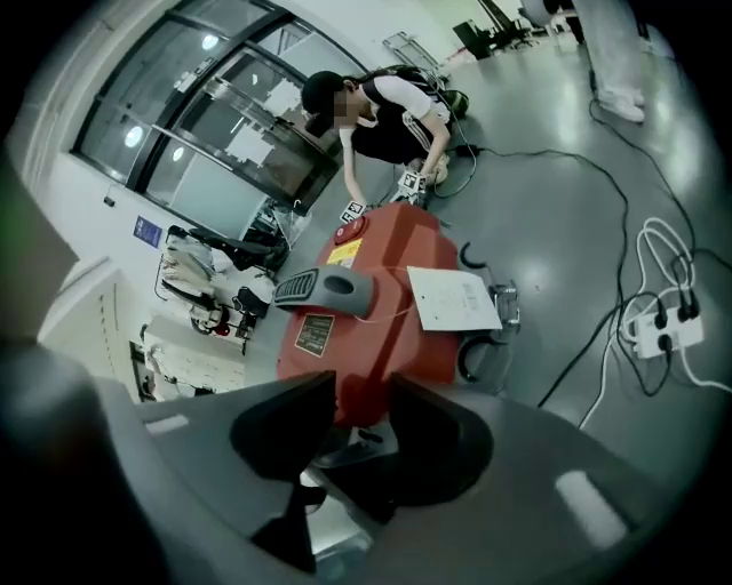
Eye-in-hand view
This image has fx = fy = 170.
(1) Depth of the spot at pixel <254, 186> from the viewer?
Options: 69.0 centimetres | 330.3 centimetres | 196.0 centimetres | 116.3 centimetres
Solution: 196.0 centimetres
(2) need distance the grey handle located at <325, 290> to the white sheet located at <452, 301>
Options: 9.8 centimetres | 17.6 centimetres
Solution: 9.8 centimetres
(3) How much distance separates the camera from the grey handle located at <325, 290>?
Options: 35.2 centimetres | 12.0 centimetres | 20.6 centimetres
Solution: 12.0 centimetres
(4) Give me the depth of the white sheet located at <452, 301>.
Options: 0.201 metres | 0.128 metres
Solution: 0.128 metres
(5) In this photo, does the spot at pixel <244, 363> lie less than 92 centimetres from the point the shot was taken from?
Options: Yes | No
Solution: No
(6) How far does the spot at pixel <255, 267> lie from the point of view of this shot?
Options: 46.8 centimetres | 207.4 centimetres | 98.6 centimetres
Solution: 207.4 centimetres
